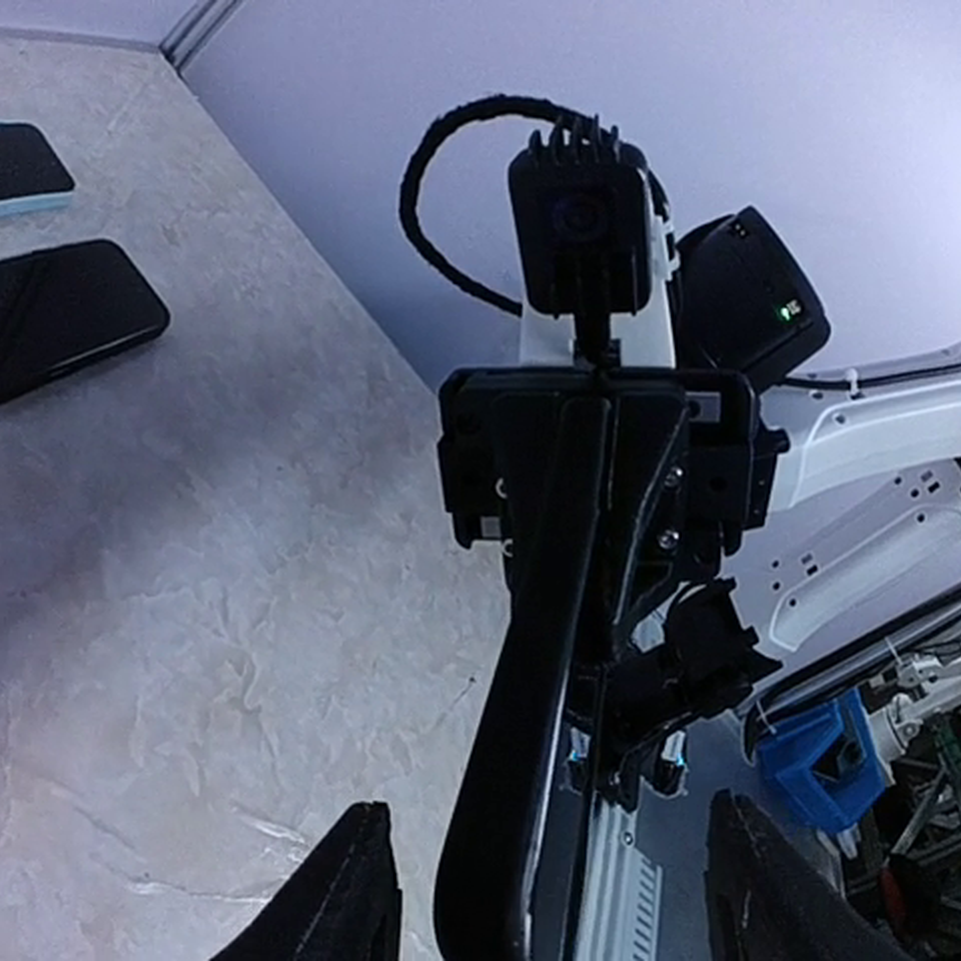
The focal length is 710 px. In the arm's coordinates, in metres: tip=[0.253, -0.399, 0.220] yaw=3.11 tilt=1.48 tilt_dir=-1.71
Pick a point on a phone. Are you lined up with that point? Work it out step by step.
Phone: at (23, 321)
Spot straight below the gripper: (551, 831)
Gap right in the picture ≈ -0.173 m
Gap up in the picture ≈ 0.230 m
Picture right, in the arm's axes = (cos(yaw), sin(yaw)) = (cos(3.11), sin(3.11)) = (-1.000, 0.032)
Picture up, in the arm's axes = (-sin(yaw), cos(yaw)) = (-0.032, -1.000)
Move = gap right · picture right + gap up · picture up = -0.173 · (-1.000, 0.032) + 0.230 · (-0.032, -1.000) = (0.166, -0.236) m
New position = tip + move = (0.253, -0.399) + (0.166, -0.236) = (0.419, -0.635) m
Length of the move = √(0.166² + (-0.236)²) = 0.289 m
Lined up (within 0.02 m)? 0.289 ≥ 0.02, so no
